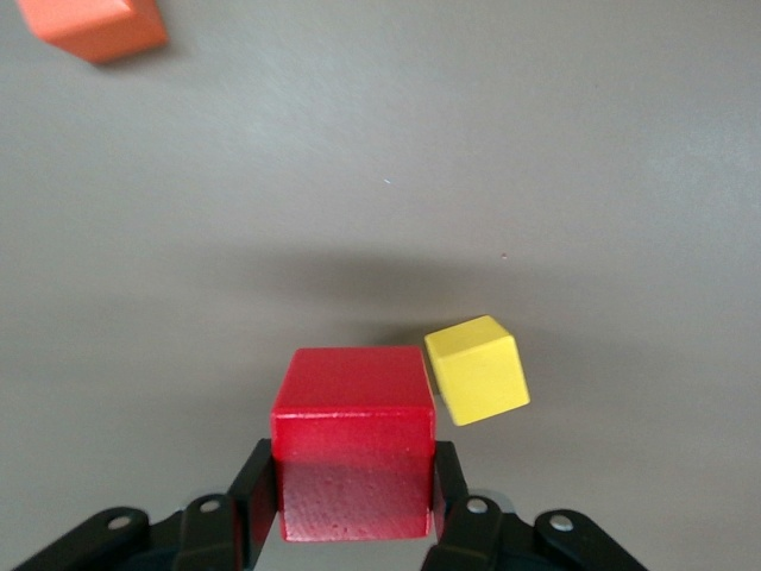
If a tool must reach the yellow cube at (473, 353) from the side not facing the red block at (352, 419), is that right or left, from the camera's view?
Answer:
right
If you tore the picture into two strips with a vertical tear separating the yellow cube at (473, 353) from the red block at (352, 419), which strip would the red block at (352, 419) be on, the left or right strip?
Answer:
left
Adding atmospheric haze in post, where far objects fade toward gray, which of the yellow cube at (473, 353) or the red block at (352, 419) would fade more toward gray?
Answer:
the yellow cube
